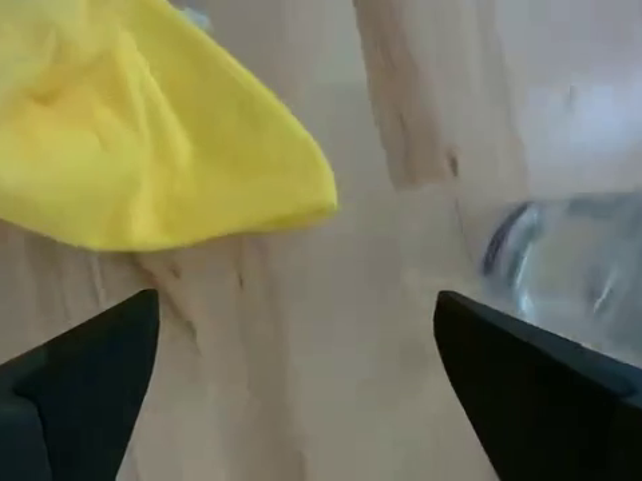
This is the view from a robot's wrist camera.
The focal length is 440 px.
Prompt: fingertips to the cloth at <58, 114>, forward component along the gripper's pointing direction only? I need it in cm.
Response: Approximately 12.9cm

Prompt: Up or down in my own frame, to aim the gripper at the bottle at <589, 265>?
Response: Down

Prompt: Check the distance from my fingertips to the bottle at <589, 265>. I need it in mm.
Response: Approximately 270mm

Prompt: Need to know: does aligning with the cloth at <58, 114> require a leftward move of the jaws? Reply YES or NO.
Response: YES

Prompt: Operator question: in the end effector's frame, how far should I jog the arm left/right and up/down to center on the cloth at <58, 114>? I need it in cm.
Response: Left by 11.5cm, then up by 3.8cm

